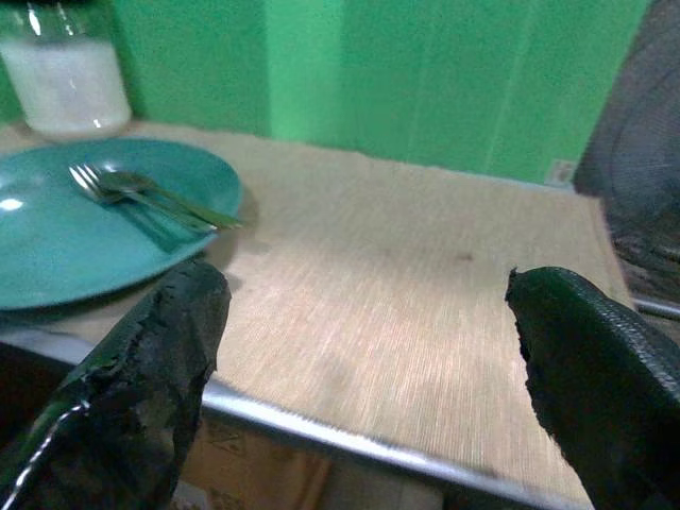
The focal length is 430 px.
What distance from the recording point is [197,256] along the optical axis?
304 mm

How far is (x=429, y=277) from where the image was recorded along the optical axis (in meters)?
0.31

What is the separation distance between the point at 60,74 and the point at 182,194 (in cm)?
20.9

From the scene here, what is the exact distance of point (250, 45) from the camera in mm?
441

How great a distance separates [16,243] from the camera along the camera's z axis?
0.30m

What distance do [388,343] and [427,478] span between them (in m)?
0.08

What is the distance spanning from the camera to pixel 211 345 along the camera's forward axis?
0.09m

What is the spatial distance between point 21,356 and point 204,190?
0.17 metres

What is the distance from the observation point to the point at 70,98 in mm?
439

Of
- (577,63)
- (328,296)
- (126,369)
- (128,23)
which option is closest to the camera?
(126,369)

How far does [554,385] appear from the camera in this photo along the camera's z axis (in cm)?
8.1

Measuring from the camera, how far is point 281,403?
214 mm

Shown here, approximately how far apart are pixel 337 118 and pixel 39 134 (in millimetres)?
315

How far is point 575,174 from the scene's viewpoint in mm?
425

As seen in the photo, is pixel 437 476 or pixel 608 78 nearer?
pixel 437 476

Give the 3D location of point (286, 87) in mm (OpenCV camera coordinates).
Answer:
(-57, -174, 457)

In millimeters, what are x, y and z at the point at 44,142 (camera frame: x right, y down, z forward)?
(-307, -113, 447)

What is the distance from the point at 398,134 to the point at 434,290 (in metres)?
0.21

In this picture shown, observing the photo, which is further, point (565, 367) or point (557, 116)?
point (557, 116)

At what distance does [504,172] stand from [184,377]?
0.43 metres

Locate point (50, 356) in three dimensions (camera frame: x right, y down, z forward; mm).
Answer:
(-150, 54, 223)

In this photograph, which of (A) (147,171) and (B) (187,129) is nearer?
(A) (147,171)

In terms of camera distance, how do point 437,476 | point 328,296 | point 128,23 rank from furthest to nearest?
point 128,23, point 328,296, point 437,476
